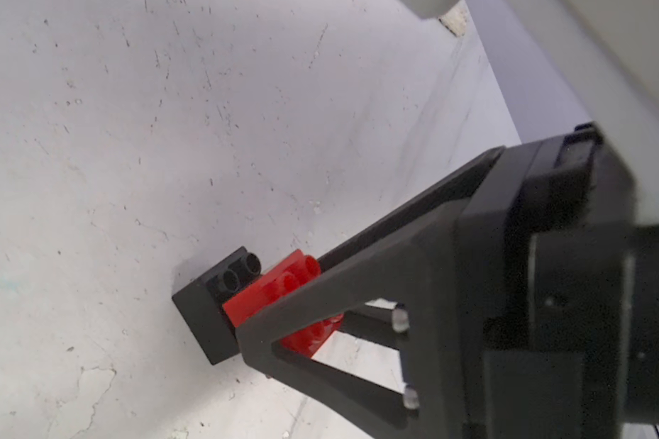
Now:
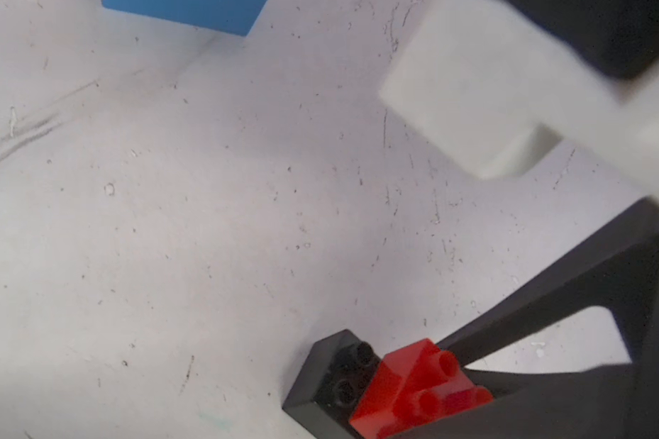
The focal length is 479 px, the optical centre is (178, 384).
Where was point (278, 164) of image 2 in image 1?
[32, 15]
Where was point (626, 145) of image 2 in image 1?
moved
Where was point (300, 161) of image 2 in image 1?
[57, 14]
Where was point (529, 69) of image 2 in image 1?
out of view
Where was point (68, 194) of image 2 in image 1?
out of view
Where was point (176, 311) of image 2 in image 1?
out of view
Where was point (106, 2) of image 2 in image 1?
out of view
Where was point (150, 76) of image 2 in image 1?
out of view
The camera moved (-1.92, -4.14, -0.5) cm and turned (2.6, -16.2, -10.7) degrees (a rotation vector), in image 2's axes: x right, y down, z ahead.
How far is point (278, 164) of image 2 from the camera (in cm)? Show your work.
Match in image 1: (32, 15)
Lens distortion: small, but non-square pixels can throw off triangulation
Depth by eye ≈ 19.9 cm
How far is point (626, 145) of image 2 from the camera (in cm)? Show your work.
Match in image 1: it moved, so can't triangulate
Depth by eye ≈ 6.7 cm
